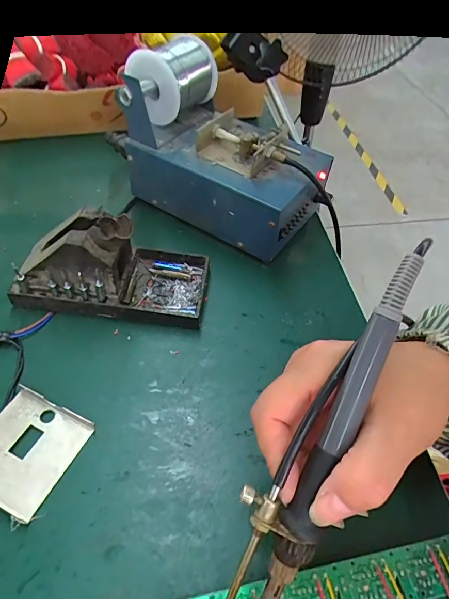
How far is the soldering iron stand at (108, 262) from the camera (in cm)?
34.5
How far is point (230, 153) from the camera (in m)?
0.348
